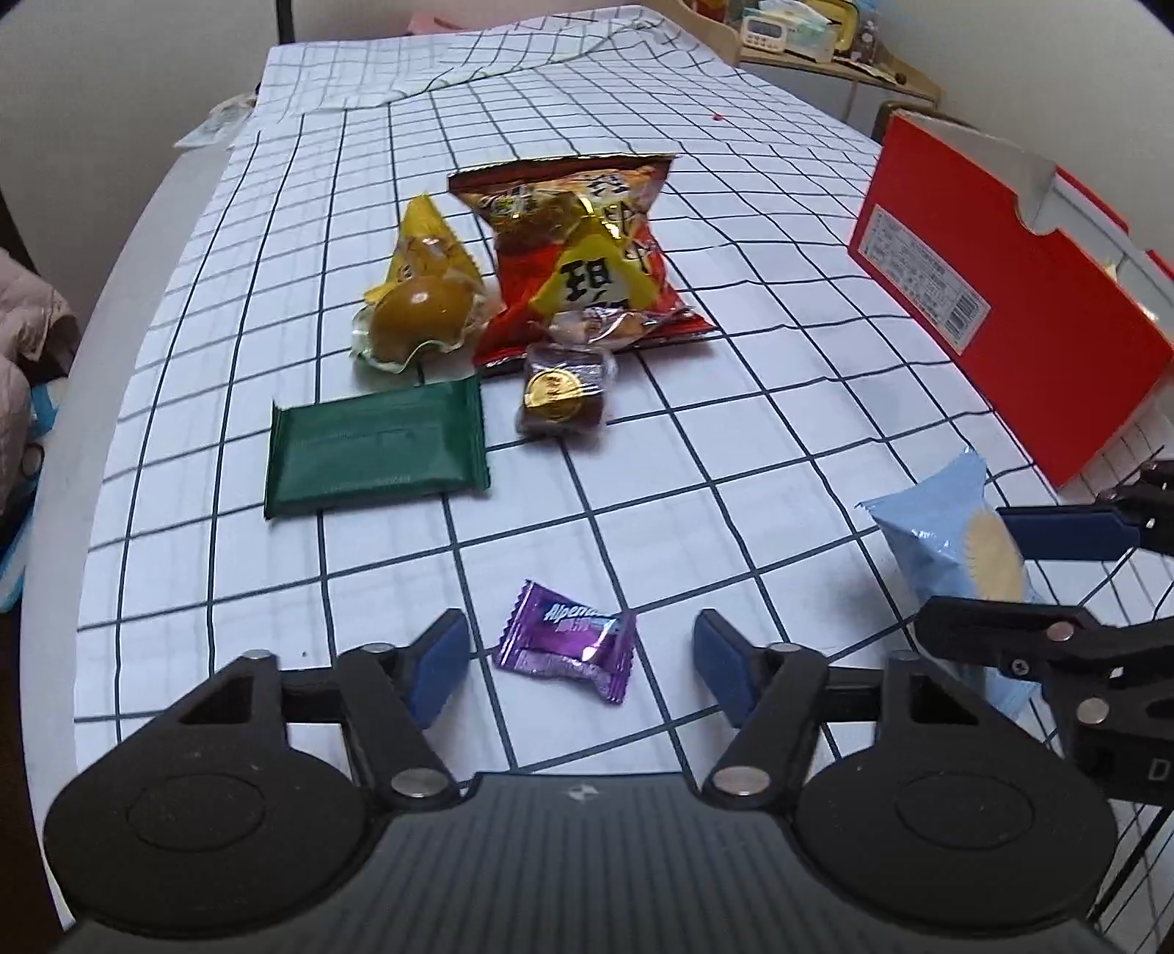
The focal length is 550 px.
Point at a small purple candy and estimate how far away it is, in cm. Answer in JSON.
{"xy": [552, 634], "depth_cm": 15.8}
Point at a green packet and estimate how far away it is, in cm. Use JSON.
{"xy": [409, 442], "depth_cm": 19.3}
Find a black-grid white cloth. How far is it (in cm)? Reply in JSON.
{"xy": [739, 448], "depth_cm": 21.2}
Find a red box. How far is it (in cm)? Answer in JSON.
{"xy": [1025, 276], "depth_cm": 19.2}
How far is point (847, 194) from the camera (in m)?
0.374
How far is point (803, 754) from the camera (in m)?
0.065
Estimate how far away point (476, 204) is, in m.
0.207
